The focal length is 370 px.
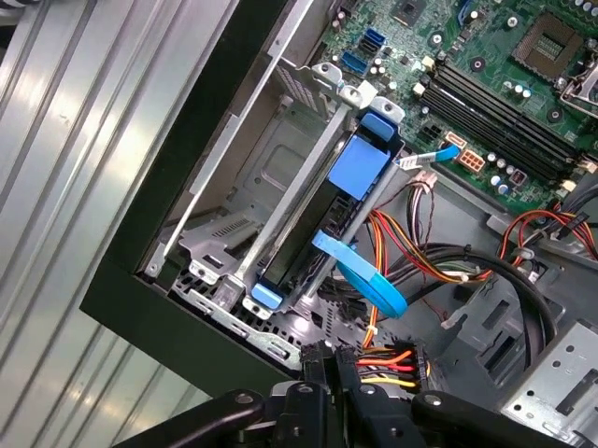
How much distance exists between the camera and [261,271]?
0.676 ft

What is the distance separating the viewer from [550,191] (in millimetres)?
308

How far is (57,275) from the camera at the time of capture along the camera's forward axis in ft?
1.283

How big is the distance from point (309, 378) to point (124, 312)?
0.118 meters

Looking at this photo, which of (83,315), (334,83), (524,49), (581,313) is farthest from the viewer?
(83,315)

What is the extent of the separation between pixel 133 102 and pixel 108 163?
0.066 m

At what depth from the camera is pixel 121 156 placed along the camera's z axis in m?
0.363

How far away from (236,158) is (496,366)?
0.296 metres

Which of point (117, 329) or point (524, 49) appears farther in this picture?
point (524, 49)

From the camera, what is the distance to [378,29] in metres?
0.304

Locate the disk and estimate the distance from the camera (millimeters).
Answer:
[309,233], 198 millimeters

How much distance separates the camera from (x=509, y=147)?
0.986ft

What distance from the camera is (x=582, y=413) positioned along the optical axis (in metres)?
0.187

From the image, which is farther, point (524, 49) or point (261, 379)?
point (524, 49)

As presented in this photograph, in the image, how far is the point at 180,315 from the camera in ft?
0.630

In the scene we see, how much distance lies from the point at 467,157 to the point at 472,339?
147 mm

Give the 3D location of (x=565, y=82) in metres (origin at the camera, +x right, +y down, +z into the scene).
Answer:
(0.214, -0.117, 0.293)

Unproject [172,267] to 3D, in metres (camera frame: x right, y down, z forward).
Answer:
(-0.066, 0.020, 0.193)
